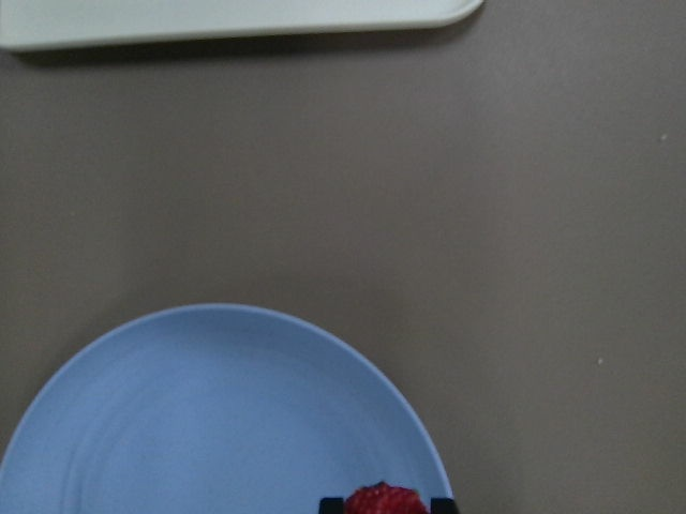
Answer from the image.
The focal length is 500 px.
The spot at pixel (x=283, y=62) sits 27.8 cm from the camera.
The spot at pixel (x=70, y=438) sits 25.5 cm from the camera.
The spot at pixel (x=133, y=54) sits 28.7 cm from the camera.
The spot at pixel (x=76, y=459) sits 25.8 cm from the camera.
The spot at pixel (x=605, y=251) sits 25.3 cm from the camera.
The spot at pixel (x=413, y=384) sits 25.5 cm from the camera.
